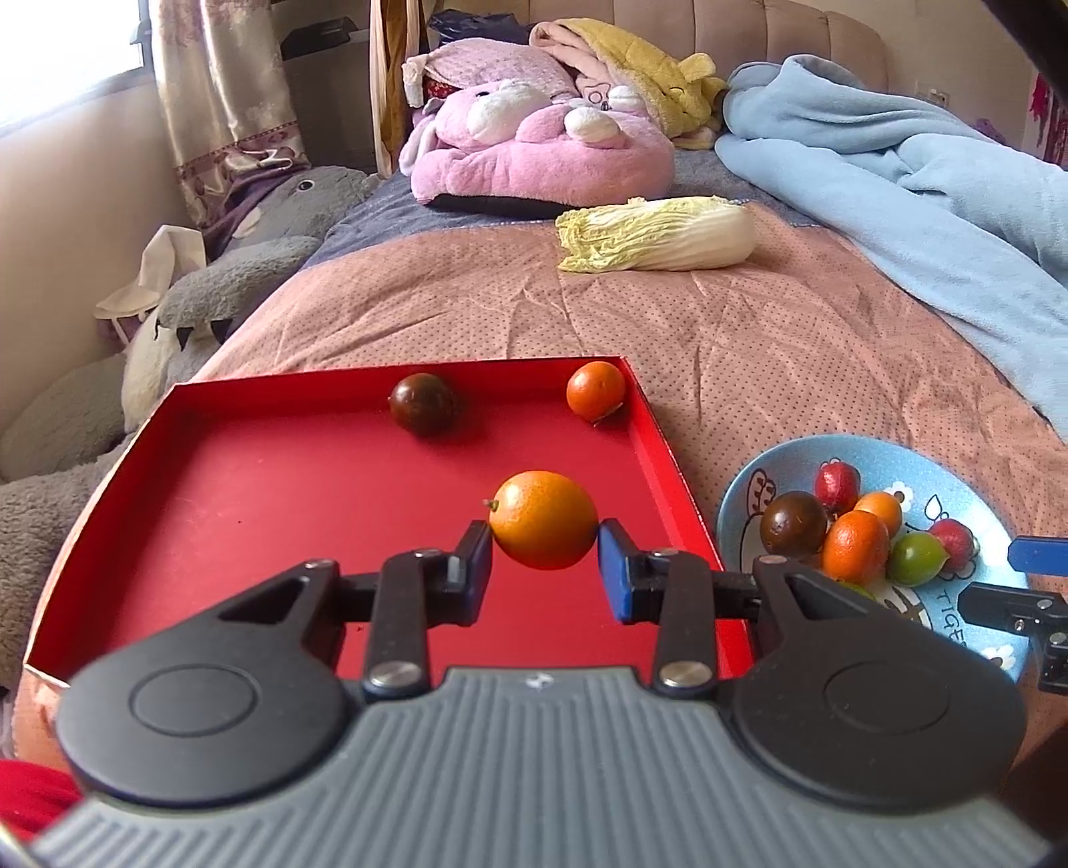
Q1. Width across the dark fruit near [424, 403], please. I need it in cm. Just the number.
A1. 4.1

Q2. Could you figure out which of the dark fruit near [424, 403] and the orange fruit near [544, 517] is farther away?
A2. dark fruit

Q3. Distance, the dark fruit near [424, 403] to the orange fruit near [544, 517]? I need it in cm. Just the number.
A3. 17.2

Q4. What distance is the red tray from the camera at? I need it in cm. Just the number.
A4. 25.5

